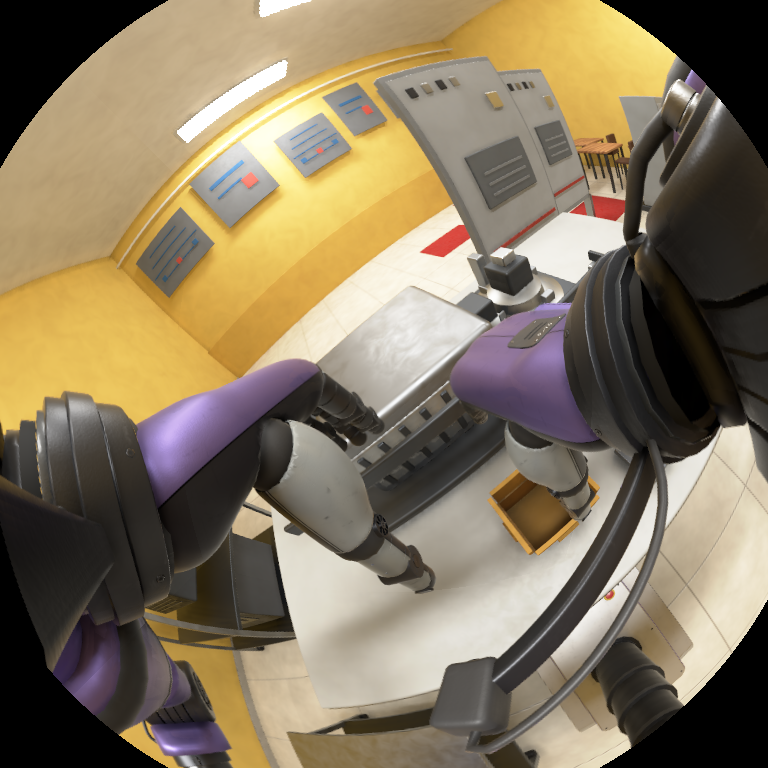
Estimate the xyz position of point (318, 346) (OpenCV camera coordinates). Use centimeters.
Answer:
(-91.0, -52.1, 358.6)

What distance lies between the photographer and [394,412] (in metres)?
0.48

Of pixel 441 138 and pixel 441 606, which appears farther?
pixel 441 138

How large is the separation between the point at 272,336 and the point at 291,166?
328.8 centimetres

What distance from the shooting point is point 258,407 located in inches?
4.65

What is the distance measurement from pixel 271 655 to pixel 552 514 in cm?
228.4

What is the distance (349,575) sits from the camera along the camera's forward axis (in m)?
0.56

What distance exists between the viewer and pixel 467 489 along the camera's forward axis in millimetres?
554

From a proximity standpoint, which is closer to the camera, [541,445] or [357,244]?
[541,445]

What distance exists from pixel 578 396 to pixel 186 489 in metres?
0.15

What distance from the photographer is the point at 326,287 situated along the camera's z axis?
4762mm

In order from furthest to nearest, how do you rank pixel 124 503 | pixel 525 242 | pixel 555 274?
pixel 525 242, pixel 555 274, pixel 124 503

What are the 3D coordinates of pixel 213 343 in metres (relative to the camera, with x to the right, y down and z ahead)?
(-3.376, -0.802, 4.469)

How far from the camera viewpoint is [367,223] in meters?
4.36

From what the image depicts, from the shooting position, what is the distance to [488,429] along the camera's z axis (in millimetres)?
585

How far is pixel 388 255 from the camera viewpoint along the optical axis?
441.6 cm

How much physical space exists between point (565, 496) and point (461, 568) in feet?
1.31

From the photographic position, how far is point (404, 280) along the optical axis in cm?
338.0

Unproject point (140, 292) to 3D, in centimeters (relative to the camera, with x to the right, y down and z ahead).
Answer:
(-450.2, -169.2, 322.6)

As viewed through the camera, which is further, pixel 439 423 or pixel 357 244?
pixel 357 244

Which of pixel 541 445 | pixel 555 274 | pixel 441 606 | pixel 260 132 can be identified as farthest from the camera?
pixel 260 132

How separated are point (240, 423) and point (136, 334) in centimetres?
460.0

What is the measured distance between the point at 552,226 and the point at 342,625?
1.73 m
